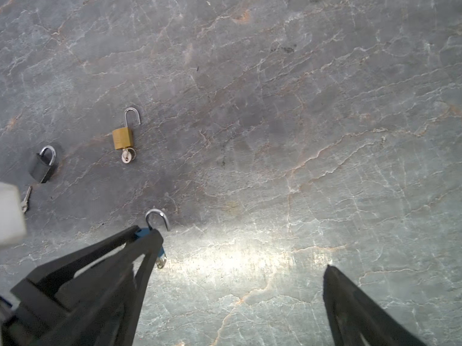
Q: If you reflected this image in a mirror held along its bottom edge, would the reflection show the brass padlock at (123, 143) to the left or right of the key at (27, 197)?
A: Right
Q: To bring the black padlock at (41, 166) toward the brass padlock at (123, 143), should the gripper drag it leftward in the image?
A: No
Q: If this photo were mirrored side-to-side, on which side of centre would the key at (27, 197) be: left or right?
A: Right
